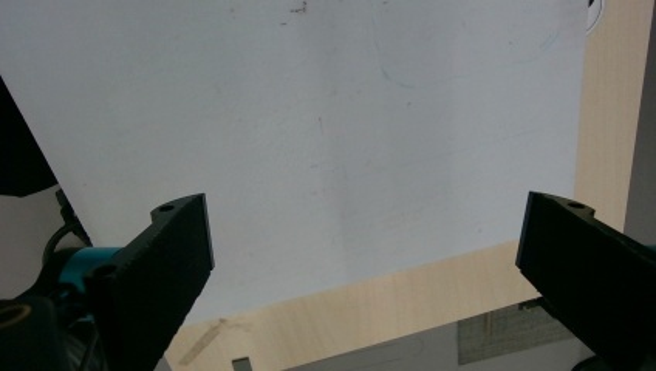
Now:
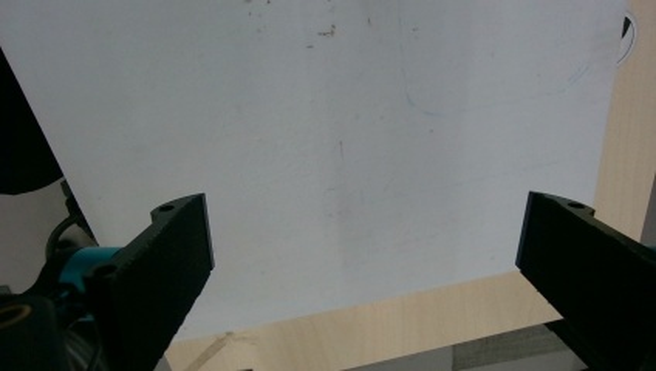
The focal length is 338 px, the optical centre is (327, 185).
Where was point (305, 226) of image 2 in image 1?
[290, 205]
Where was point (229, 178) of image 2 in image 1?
[212, 159]
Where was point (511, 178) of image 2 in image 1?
[492, 148]
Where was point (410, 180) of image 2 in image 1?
[392, 154]
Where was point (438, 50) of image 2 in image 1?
[409, 22]
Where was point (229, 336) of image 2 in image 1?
[223, 323]
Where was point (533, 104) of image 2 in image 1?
[507, 73]
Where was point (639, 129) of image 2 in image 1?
[615, 95]
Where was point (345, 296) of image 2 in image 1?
[336, 275]
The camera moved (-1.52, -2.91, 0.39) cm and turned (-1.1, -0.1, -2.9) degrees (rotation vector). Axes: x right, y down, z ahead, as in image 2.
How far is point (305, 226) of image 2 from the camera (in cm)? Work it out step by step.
Same point in image 1: (290, 205)
Lens distortion: small
Corrected for the turn = (290, 205) rotated by (1.1, 0.1, 2.9) degrees = (290, 197)
Disparity in y = 197 - 226 = -29 px
Pixels from centre = 197 - 185 = 12 px
Depth = (focal length * move down - pixels from centre * move ahead) / disparity = (338 * (-2.91) - 12 * 0.39) / (-29) = (-983.58 - 4.68) / (-29) = -988.26 / (-29) = 34.1 cm
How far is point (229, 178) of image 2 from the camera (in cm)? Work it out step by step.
Same point in image 1: (212, 159)
Lens distortion: small
Corrected for the turn = (212, 159) rotated by (1.1, 0.1, 2.9) degrees = (214, 147)
Disparity in y = 147 - 178 = -31 px
Pixels from centre = 147 - 185 = -38 px
Depth = (focal length * move down - pixels from centre * move ahead) / disparity = (338 * (-2.91) - (-38) * 0.39) / (-31) = (-983.58 - (-14.82)) / (-31) = -968.76 / (-31) = 31.3 cm
